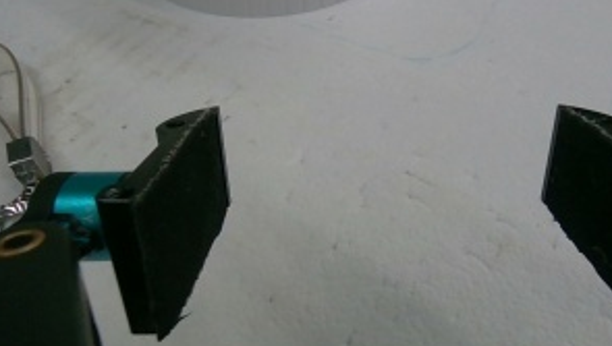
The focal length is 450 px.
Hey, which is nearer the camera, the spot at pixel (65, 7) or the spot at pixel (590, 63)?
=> the spot at pixel (590, 63)
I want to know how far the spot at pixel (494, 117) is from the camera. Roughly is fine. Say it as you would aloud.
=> nineteen centimetres
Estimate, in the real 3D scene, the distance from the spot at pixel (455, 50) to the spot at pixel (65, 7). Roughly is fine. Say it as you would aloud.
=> twenty-two centimetres
